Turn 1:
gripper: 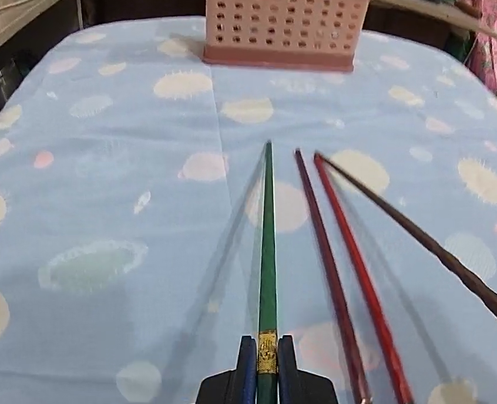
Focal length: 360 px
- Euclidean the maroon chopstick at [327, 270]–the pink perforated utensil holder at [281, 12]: 29.6 cm
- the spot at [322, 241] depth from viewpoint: 23.7 cm
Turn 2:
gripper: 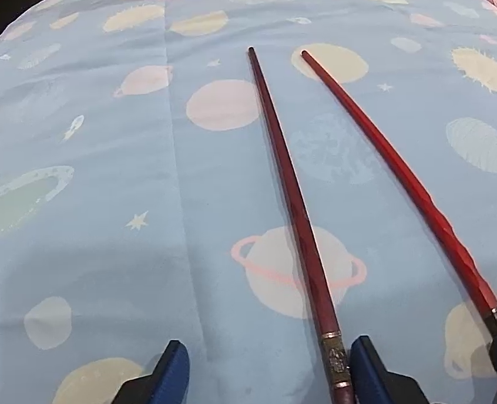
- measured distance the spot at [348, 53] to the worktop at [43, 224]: 22.7 cm
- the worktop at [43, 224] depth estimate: 16.3 cm
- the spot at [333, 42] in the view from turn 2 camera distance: 25.4 cm
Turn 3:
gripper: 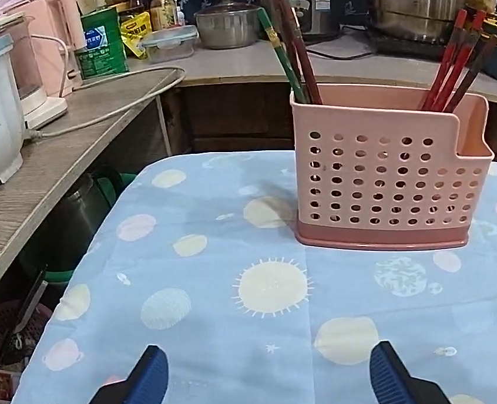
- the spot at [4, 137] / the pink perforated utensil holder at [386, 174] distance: 44.8 cm
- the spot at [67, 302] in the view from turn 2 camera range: 13.6 cm
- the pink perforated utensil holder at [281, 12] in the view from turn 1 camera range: 36.7 cm
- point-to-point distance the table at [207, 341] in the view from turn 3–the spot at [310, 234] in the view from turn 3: 14.9 cm
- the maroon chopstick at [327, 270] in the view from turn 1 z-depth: 22.2 cm
